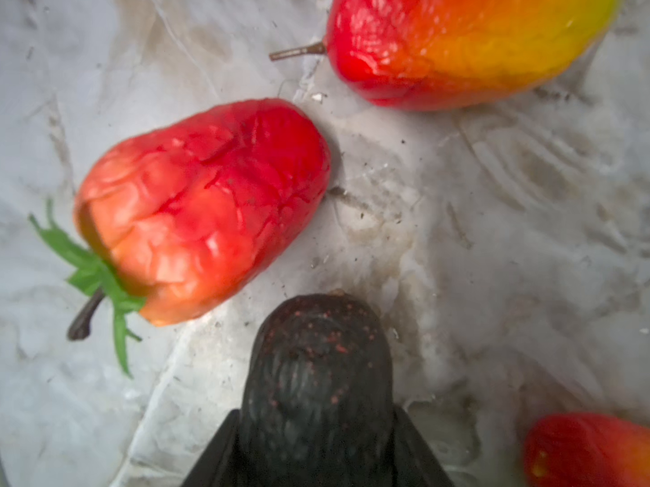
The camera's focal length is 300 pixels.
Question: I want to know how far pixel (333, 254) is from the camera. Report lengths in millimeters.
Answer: Close to 117 millimeters.

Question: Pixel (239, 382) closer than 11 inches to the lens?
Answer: Yes.

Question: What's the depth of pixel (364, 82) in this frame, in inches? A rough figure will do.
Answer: Pixel (364, 82) sits about 3 inches away.

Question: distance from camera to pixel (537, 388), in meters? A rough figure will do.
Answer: The camera is 0.12 meters from pixel (537, 388).

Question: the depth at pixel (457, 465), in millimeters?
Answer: Maybe 124 millimeters.

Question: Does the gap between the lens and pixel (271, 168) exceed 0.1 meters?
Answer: No.

